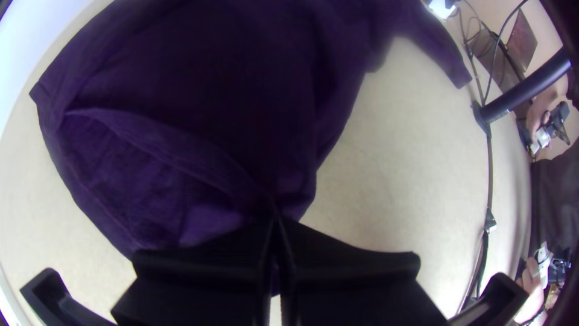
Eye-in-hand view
[INFO] 3D dist point (x=447, y=232) to point (x=125, y=166): 283 millimeters
[INFO] camera range to point (x=125, y=166): 127 millimeters
[INFO] point (x=255, y=66) to point (x=135, y=196) dist: 131 millimeters
[INFO] distance camera to point (x=400, y=112): 164 millimeters
